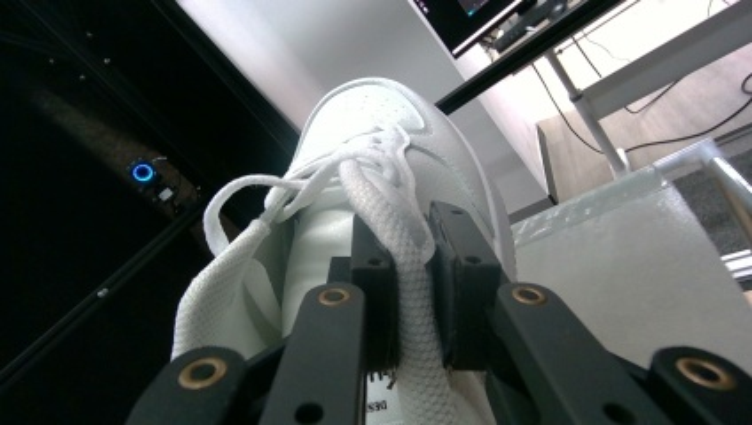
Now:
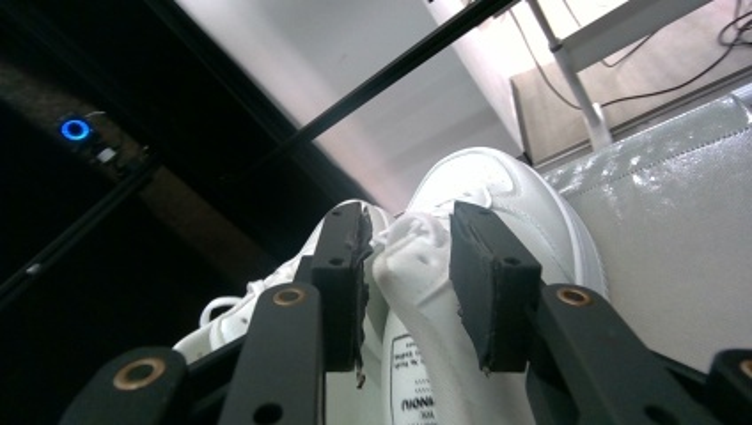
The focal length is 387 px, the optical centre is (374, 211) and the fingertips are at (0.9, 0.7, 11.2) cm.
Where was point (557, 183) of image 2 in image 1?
[534, 226]
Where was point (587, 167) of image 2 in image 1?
[555, 215]
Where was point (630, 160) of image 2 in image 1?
[584, 210]
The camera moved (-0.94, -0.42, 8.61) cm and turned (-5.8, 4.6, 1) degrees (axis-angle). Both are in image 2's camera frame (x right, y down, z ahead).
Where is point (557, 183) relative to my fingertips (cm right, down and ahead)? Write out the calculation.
In image 1: (534, 226)
Lens distortion: small
With the camera's turn undone = (534, 226) rotated by (5.8, -4.6, -1) degrees = (499, 184)
Disparity in x = 499 - 557 = -58 px
Pixels from centre = 499 - 374 = 125 px
Depth = (focal length * move right - pixels from centre * move ahead) / disparity = (387 * (-0.94) - 125 * 8.61) / (-58) = (-363.78 - 1076.25) / (-58) = -1440.03 / (-58) = 24.8 cm
Right of the camera = (x - centre x) * depth / focal length = (557 - 374) * 24.8 / 387 = 11.7 cm
Down from the camera = (y - centre y) * depth / focal length = (183 - 211) * 24.8 / 387 = -1.8 cm
From the fingertips = (right, down, depth) - fingertips = (11.7, -1.8, 24.8) - (0.9, 0.7, 11.2) = (10.8, -2.5, 13.6) cm
Between the fingers? no
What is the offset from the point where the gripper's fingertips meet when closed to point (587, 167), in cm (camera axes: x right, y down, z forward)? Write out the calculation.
In image 1: (555, 215)
Lens distortion: small
With the camera's turn undone = (555, 215) rotated by (5.8, -4.6, -1) degrees = (519, 173)
Disparity in x = 519 - 587 = -68 px
Pixels from centre = 519 - 374 = 145 px
Depth = (focal length * move right - pixels from centre * move ahead) / disparity = (387 * (-0.94) - 145 * 8.61) / (-68) = (-363.78 - 1248.45) / (-68) = -1612.23 / (-68) = 23.7 cm
Right of the camera: about 13.2 cm
Down from the camera: about -2.7 cm
From the fingertips = (right, down, depth) - fingertips = (13.2, -2.7, 23.7) - (0.9, 0.7, 11.2) = (12.3, -3.4, 12.5) cm
Between the fingers? no
